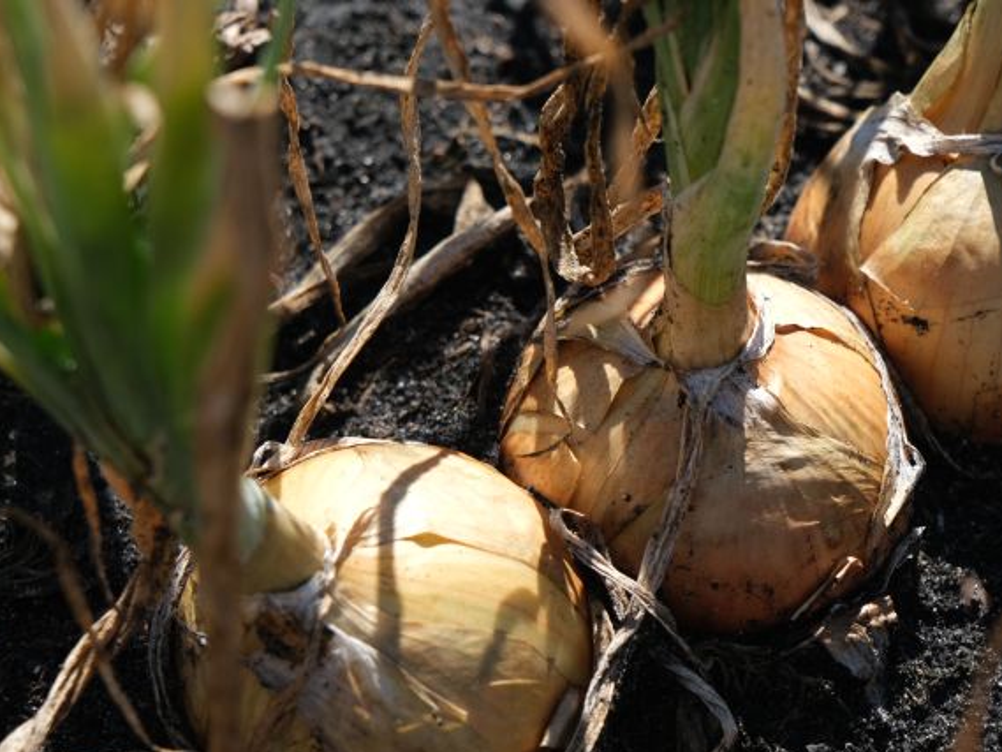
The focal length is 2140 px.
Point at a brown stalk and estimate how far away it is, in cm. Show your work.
Position in the image: (400, 261)
Edges: (298, 444), (432, 18)
Size in pixels = sqrt((432 - 298)^2 + (444 - 18)^2) = 447 px
Real size: about 10.6 cm
Depth = focal length * real size / size in pixels = 2140 * 10.6 / 447 = 50.7 cm
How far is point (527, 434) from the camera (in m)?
0.488
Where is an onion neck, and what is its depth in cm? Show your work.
Position in the image: (273, 543)
Edges: (243, 478), (293, 587)
Size in pixels = sqrt((293 - 243)^2 + (587 - 478)^2) = 120 px
Real size: about 2.4 cm
Depth = focal length * real size / size in pixels = 2140 * 2.4 / 120 = 42.8 cm
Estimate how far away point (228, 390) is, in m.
0.336
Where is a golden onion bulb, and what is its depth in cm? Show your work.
Position in the image: (754, 453)
Edges: (515, 383), (902, 513)
Size in pixels = sqrt((902 - 515)^2 + (513 - 383)^2) = 408 px
Real size: about 9.1 cm
Depth = focal length * real size / size in pixels = 2140 * 9.1 / 408 = 47.7 cm
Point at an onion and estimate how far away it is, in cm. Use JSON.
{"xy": [404, 648], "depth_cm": 43.2}
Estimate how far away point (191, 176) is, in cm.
34.6
